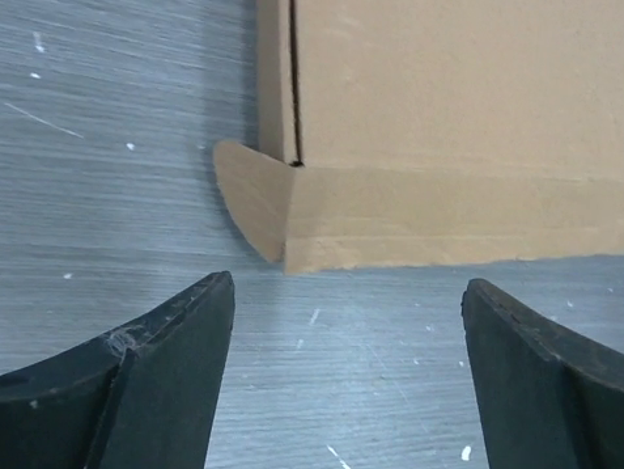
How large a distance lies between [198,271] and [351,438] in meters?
0.132

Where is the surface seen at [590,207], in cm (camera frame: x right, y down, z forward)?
(17.4, -1.7, 30.7)

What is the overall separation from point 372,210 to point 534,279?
0.166 m

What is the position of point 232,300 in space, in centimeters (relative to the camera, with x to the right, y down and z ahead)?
(-2.3, 1.9, 15.4)

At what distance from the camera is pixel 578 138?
298 millimetres

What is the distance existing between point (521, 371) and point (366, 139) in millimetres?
171

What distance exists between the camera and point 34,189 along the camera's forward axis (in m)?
0.261

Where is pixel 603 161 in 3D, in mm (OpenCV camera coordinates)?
(181, -45, 303)

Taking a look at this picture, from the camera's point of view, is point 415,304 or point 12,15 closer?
point 12,15

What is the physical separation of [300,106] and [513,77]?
0.133 metres

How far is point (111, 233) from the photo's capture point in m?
0.271

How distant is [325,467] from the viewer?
0.972 ft

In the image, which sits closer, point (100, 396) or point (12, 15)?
point (100, 396)

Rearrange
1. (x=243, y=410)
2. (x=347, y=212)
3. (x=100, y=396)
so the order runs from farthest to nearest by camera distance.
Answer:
(x=243, y=410) > (x=347, y=212) > (x=100, y=396)

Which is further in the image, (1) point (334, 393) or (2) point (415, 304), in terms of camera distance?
(2) point (415, 304)

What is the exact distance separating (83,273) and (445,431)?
0.233 m

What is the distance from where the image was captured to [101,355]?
0.090m

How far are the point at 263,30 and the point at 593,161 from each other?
209 millimetres

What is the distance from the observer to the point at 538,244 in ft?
1.021

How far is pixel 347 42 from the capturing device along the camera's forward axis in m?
0.252

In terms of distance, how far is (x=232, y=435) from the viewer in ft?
0.923

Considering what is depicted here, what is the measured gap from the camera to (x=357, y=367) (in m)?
0.308

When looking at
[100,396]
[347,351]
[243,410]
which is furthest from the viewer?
[347,351]
